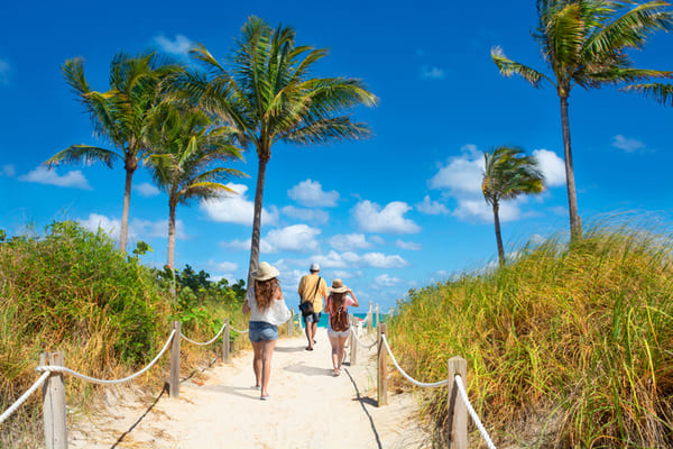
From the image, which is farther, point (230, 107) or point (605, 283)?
point (230, 107)

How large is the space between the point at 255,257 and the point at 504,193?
61.9 ft

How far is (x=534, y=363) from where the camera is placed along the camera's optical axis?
374 cm

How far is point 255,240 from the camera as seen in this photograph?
46.0ft

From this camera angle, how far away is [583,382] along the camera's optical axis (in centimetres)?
338

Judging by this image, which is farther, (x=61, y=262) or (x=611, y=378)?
(x=61, y=262)

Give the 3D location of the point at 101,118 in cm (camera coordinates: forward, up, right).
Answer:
(1898, 452, -1001)

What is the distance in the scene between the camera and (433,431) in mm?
4074

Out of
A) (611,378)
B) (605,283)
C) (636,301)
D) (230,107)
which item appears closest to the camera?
(611,378)

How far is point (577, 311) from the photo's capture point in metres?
4.27

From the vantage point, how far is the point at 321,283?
996 centimetres

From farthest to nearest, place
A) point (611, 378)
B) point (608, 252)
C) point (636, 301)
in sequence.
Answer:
point (608, 252), point (636, 301), point (611, 378)

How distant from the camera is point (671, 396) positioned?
3.01 meters

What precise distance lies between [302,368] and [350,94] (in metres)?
8.93

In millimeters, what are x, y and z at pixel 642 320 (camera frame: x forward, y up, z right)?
(3408, -734, 2339)

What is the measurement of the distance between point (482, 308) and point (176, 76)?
1288 cm

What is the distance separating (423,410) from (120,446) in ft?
9.94

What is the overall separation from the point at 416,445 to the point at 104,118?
19.4m

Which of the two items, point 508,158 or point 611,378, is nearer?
point 611,378

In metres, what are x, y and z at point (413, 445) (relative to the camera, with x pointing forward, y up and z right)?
(4.25, -2.10, 0.73)

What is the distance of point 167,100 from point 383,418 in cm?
1247

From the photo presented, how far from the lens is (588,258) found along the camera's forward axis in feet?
17.3

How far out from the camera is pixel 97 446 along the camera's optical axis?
4254 mm
